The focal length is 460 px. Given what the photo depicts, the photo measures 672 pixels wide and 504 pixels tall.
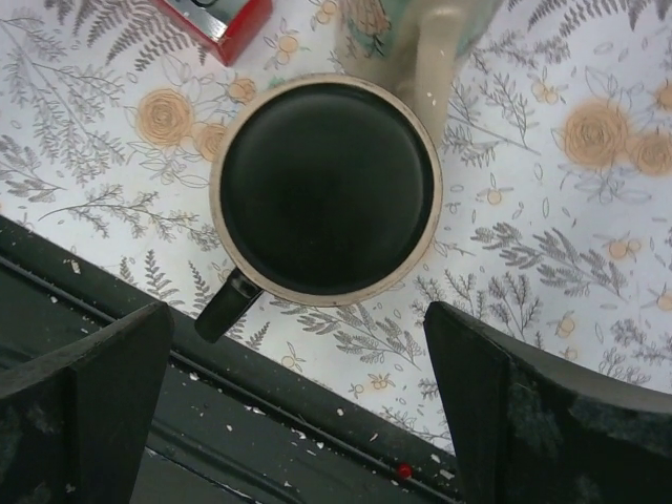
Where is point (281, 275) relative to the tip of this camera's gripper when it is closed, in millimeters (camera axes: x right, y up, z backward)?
(-11, 10, -50)

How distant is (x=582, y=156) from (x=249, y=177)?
0.772 feet

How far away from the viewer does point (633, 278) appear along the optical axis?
31.8 cm

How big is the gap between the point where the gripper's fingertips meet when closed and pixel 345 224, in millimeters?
63

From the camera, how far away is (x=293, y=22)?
0.307 metres

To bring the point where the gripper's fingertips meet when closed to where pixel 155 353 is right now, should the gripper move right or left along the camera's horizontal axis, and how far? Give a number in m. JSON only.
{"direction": "left", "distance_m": 0.041}

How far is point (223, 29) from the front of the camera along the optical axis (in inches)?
10.42

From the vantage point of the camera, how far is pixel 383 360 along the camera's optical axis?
313mm

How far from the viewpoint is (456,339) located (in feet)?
0.413

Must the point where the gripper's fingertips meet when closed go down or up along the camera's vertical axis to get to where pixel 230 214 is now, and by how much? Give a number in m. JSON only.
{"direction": "up", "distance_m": 0.036}

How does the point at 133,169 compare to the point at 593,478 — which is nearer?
the point at 593,478

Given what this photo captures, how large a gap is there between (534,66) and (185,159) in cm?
24.3

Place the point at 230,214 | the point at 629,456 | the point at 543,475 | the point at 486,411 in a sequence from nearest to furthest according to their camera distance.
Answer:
1. the point at 629,456
2. the point at 543,475
3. the point at 486,411
4. the point at 230,214

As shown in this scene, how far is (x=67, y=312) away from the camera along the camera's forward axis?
305 mm

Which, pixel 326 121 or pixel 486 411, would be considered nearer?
pixel 486 411

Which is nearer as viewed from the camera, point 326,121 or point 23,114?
point 326,121

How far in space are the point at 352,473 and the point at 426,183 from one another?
0.217 metres

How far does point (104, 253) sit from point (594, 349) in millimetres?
343

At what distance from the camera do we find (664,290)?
0.318 metres

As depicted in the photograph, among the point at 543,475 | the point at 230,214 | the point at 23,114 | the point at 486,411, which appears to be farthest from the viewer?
the point at 23,114

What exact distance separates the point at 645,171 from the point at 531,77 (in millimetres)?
98

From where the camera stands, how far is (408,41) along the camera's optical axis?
0.777 feet

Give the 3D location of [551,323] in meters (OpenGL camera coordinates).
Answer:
(0.145, -0.049, -0.316)

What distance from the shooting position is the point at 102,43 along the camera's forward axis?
0.994ft

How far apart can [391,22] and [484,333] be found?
7.36 inches

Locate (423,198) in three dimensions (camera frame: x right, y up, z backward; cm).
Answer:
(3.7, 2.3, -20.0)

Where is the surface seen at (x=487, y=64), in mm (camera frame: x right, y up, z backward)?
(100, 125, -312)
